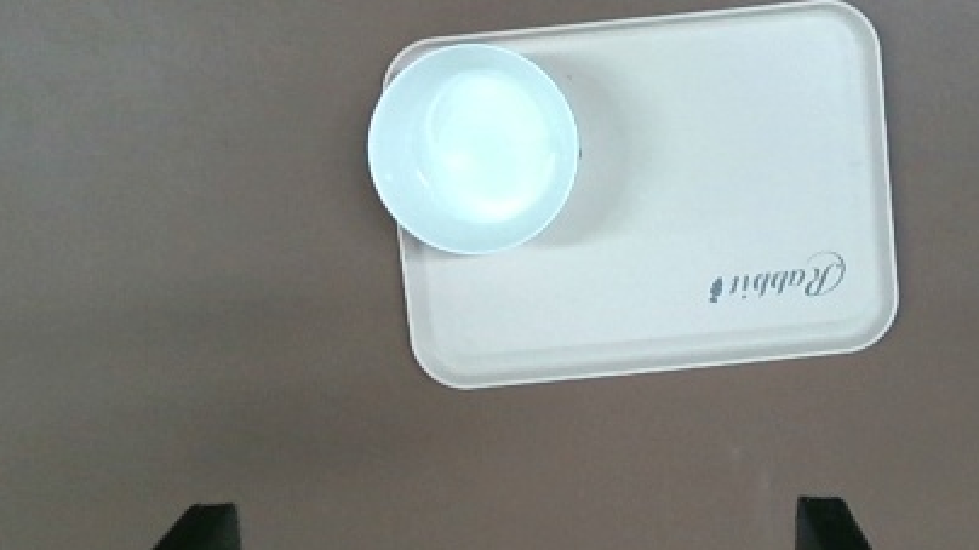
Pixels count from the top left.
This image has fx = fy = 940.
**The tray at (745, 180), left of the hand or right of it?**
right

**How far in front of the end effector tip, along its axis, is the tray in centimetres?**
42.6 centimeters

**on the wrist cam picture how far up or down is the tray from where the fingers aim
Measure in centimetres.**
1.4 centimeters up

